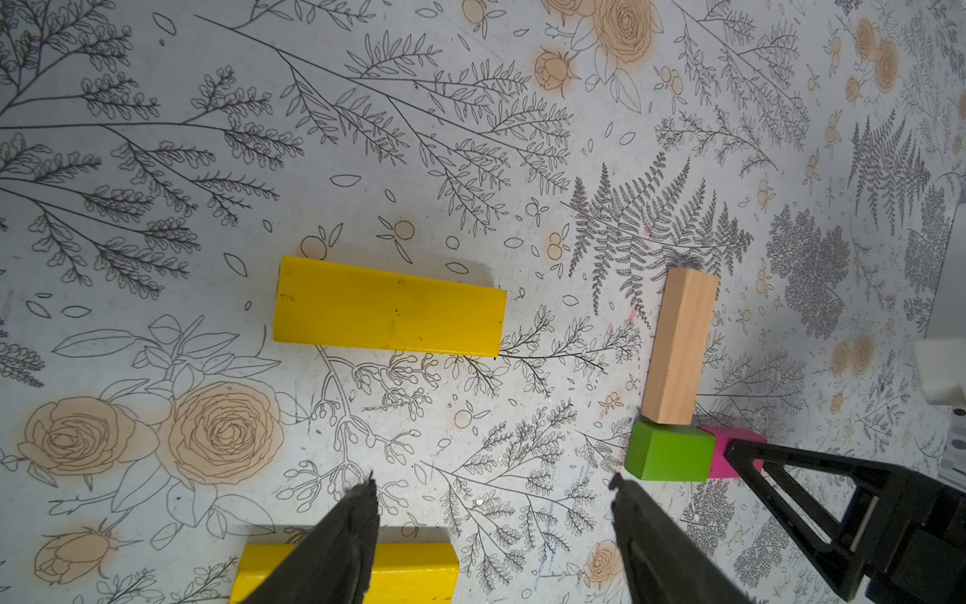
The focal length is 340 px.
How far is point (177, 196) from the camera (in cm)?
11.8
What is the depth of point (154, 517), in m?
0.124
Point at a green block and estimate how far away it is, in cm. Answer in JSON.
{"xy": [669, 449], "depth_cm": 20.5}
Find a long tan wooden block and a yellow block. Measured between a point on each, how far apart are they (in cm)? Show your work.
Long tan wooden block: at (689, 288), depth ≈ 19.9 cm
Yellow block: at (340, 305), depth ≈ 12.8 cm
Gap in the image plane ≈ 17.4 cm
Depth gap = 19.9 − 12.8 = 7.1 cm
Distance = √(gap in the image plane² + depth gap²) = √(17.4² + 7.1²) = 18.8 cm
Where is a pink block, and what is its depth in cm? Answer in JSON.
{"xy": [722, 470], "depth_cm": 23.2}
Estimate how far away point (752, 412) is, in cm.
25.9
